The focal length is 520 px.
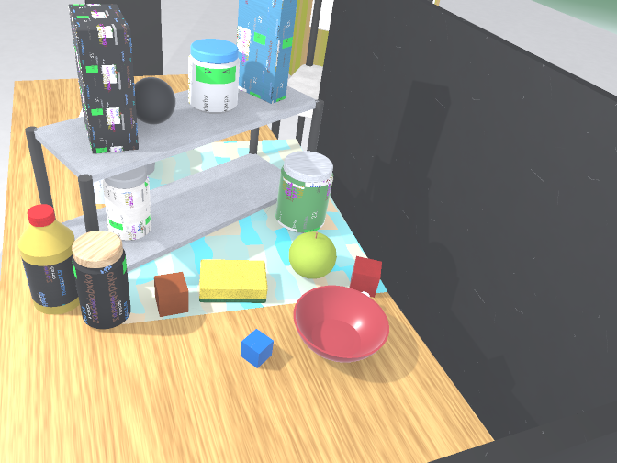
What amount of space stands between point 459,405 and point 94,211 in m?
0.522

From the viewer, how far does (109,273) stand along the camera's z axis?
61.0 cm

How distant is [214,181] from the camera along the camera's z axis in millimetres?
965

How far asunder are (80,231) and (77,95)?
54.9 centimetres

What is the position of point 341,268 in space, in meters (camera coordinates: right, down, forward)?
(0.052, 0.060, 0.834)

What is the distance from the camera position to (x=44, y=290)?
64.6 cm

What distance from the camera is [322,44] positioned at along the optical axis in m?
2.705

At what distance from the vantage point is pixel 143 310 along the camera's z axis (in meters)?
0.703

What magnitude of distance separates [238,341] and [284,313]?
8.4 centimetres

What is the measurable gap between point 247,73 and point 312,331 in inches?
17.42

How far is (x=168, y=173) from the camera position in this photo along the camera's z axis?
0.985 m

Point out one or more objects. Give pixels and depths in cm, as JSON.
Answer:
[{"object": "jar", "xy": [304, 191], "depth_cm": 83.4}, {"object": "bowl", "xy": [341, 323], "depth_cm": 73.4}, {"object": "ball", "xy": [153, 100], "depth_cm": 70.7}, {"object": "box", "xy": [105, 76], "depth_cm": 61.2}]

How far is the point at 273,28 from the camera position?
79.4 centimetres

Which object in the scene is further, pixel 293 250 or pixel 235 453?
pixel 293 250

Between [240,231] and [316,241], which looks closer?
[316,241]

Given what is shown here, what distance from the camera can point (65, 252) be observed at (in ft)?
2.067

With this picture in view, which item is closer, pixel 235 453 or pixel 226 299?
pixel 235 453

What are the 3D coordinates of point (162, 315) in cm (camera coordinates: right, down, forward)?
(-20.0, 11.6, 69.9)
